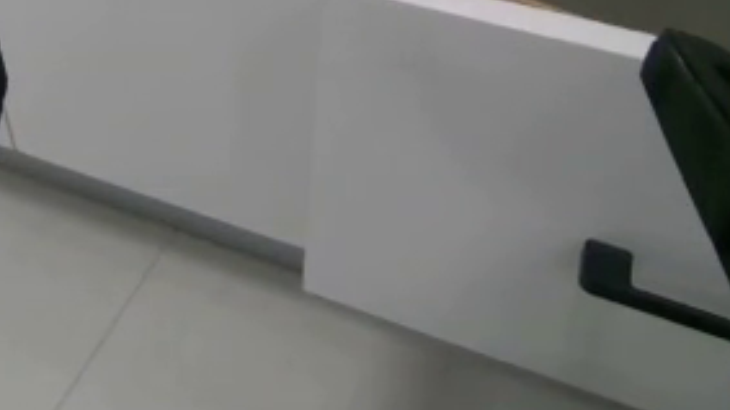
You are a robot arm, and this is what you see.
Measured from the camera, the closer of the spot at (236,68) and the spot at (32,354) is the spot at (236,68).
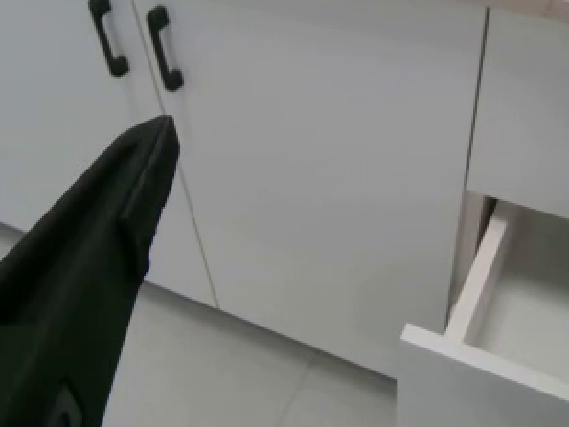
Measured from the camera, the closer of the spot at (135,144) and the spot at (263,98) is the spot at (135,144).
